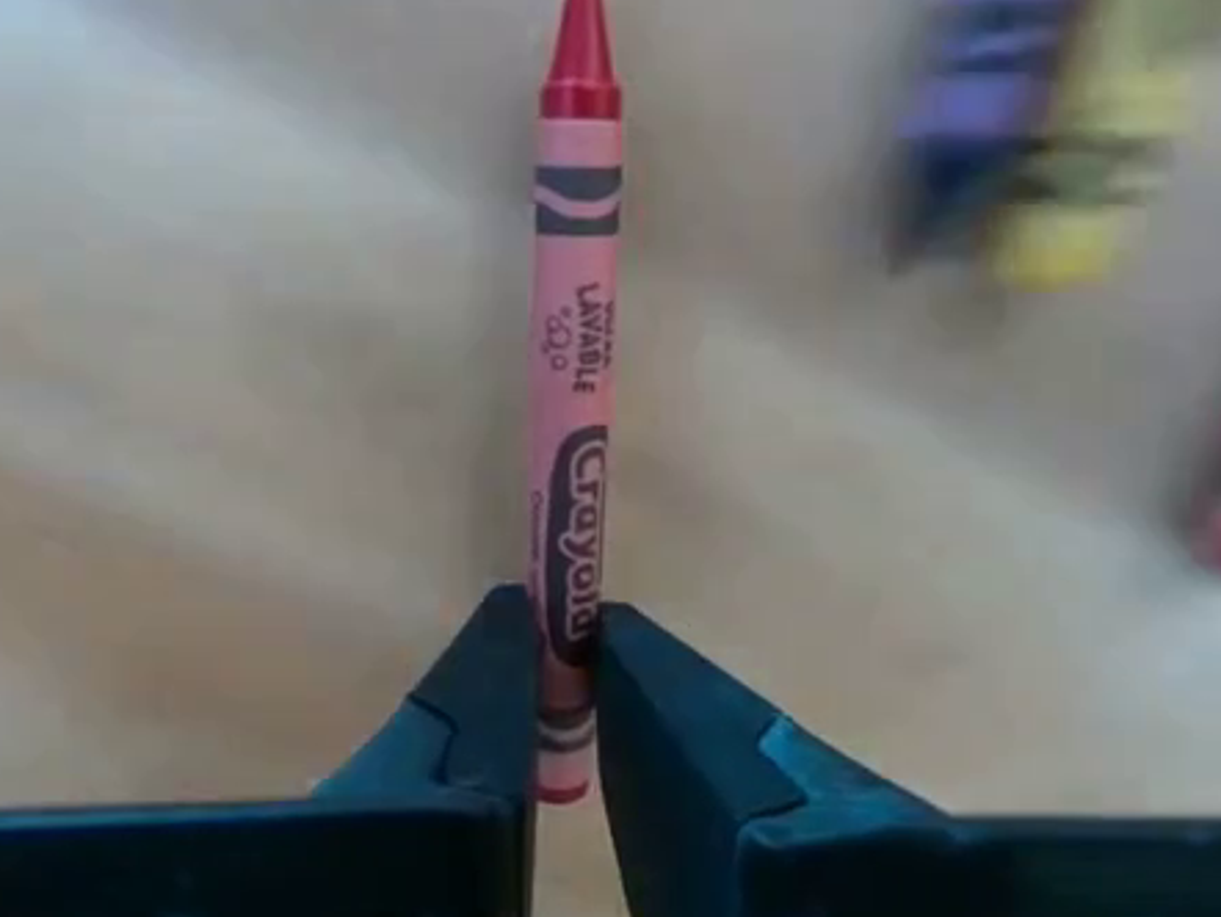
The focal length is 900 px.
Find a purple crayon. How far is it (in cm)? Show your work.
Location: (946, 167)
Edges: (918, 96), (1031, 135)
Size in pixels = sqrt((1031 - 918)^2 + (135 - 96)^2) = 120 px
Physical size ≈ 1.2 cm
Distance from the camera = focal length * physical size / size in pixels = 900 * 1.2 / 120 = 9.0 cm
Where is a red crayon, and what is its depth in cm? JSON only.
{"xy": [578, 106], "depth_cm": 8.7}
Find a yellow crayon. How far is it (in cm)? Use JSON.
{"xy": [1125, 98], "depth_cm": 9.0}
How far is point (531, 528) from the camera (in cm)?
10.2
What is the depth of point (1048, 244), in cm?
9.3
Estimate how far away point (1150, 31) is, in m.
0.088
